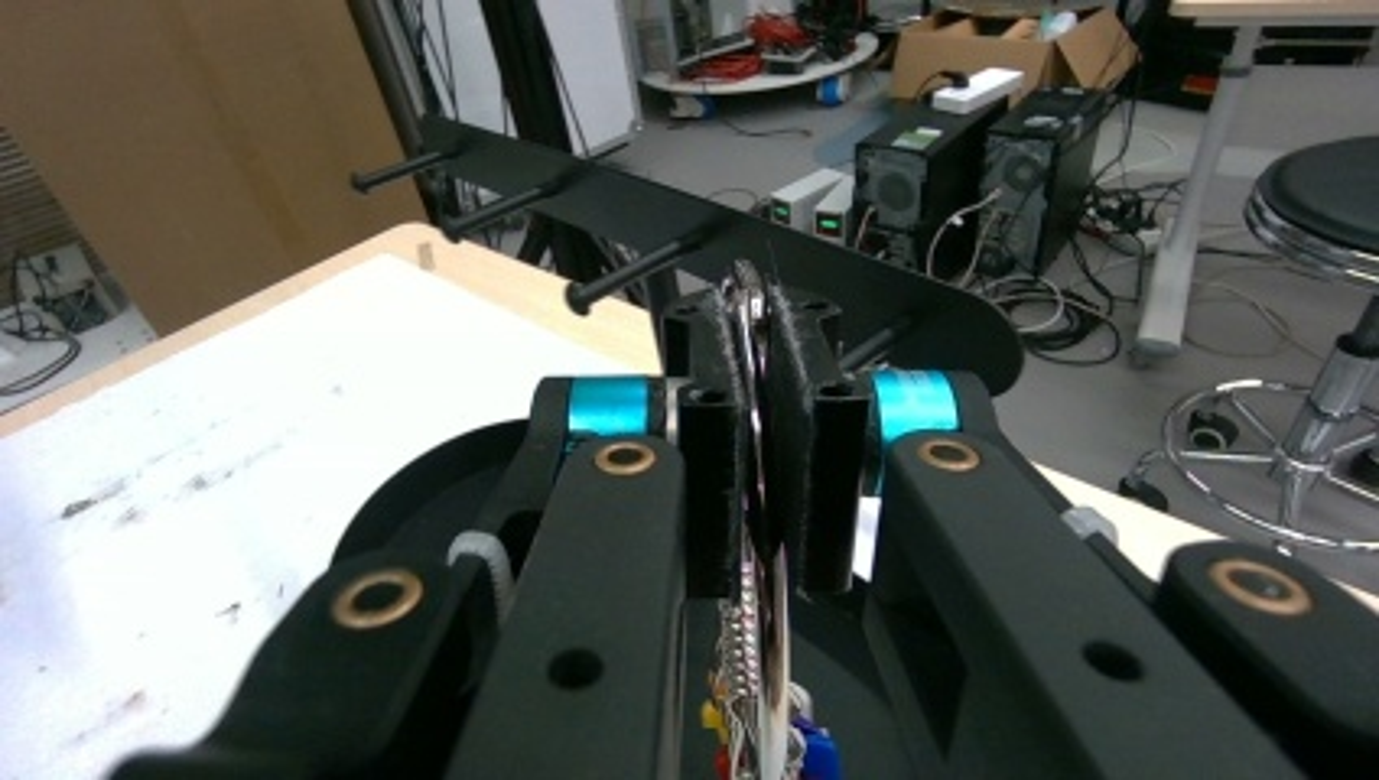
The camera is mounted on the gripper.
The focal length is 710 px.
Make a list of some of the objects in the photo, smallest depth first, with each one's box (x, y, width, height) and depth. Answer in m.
1. black stool: [1122, 136, 257, 416], 0.723 m
2. white power strip: [933, 68, 91, 46], 1.538 m
3. brown cardboard panel: [0, 0, 423, 332], 1.579 m
4. cardboard box: [891, 10, 247, 94], 2.096 m
5. brown cardboard panel: [1057, 10, 81, 78], 2.096 m
6. brown cardboard panel: [891, 13, 160, 88], 2.196 m
7. red cable: [686, 52, 75, 29], 2.664 m

